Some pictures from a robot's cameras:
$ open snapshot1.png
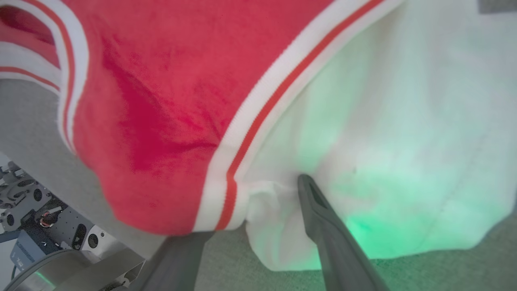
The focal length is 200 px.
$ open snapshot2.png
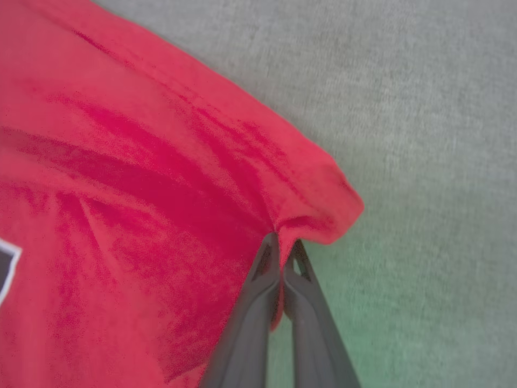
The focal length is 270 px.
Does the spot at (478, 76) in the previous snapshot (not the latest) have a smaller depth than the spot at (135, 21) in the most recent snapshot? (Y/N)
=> Y
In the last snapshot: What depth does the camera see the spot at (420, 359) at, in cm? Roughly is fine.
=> 10 cm
